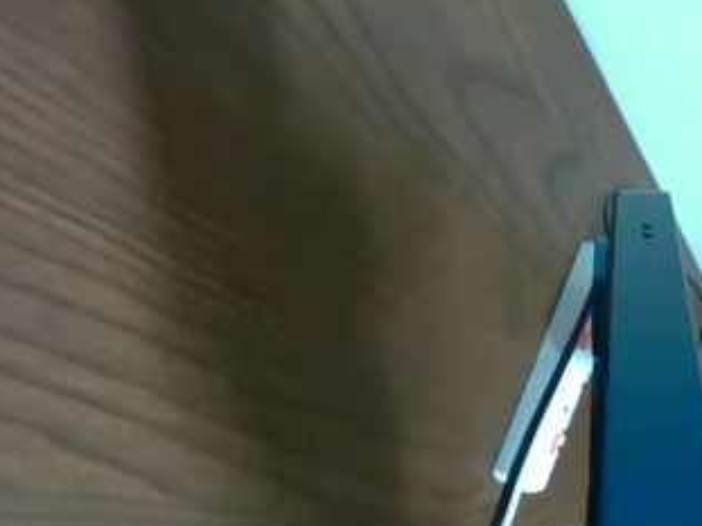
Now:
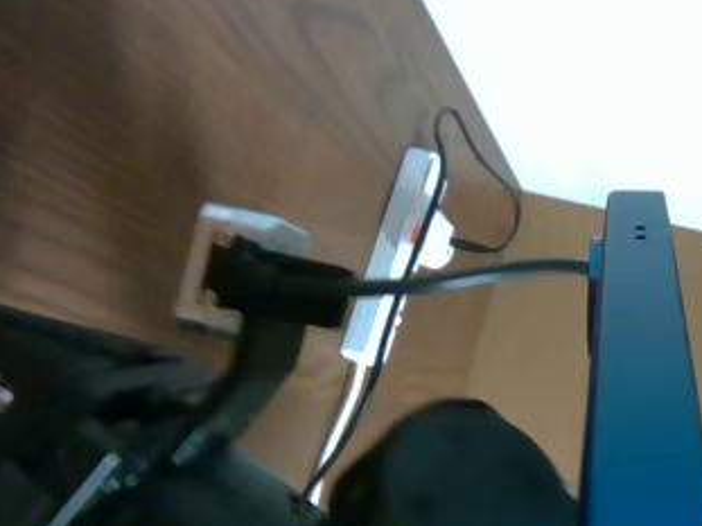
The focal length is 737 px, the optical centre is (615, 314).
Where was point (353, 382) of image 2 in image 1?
[506, 511]
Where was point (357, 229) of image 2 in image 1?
[518, 333]
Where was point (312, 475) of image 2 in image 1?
out of view
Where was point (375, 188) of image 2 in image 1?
[542, 287]
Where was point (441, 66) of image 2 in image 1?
[623, 154]
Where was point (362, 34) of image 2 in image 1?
[531, 110]
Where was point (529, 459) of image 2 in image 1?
moved
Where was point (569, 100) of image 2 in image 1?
out of view
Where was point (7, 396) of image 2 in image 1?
out of view
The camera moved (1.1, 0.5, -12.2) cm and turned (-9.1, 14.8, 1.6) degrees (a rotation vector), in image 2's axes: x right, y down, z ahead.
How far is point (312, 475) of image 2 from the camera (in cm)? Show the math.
Same point in image 1: out of view, so can't triangulate
Depth ≈ 66.1 cm
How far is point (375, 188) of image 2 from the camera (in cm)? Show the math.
Same point in image 1: (542, 287)
Lens distortion: small
Without the rotation = (542, 287) rotated by (9.1, -14.8, -1.6) degrees = (334, 167)
Parallax in x = 334 - 375 = -41 px
Pixels from centre = 334 - 615 = -281 px
Depth = (focal length × move right - pixels from centre × move ahead) / parallax = (737 × 1.1 - (-281) × (-12.2)) / (-41) = (810.7 - 3428.2) / (-41) = -2617.5 / (-41) = 63.8 cm
